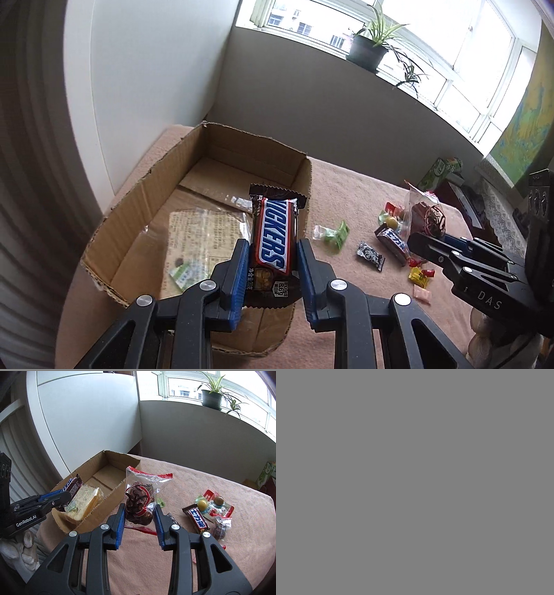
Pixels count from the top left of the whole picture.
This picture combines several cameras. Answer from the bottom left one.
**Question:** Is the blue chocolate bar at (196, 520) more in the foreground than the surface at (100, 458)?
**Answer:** Yes

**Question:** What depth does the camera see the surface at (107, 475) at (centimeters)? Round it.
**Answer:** 34 cm

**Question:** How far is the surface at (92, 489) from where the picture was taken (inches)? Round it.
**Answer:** 10 in

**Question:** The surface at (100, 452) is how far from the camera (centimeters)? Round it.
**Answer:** 35 cm

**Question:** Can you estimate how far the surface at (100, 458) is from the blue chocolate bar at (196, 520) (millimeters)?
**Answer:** 346 mm

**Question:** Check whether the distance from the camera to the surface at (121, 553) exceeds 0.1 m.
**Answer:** Yes

